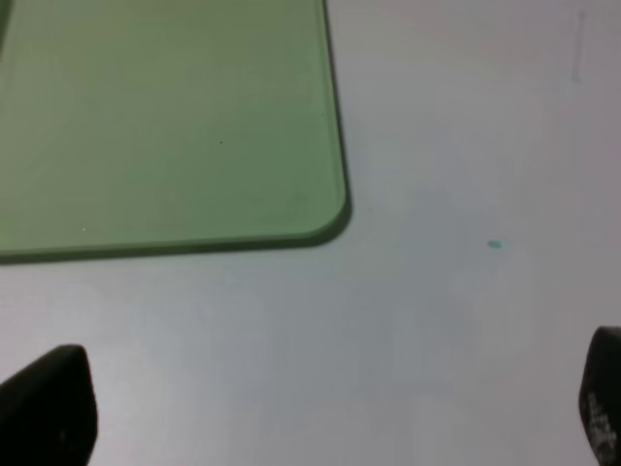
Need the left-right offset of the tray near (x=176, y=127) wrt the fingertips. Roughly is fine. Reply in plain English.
That's 10 cm to the left.
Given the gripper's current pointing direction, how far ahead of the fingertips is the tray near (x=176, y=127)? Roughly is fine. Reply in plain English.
The tray near (x=176, y=127) is 33 cm ahead.
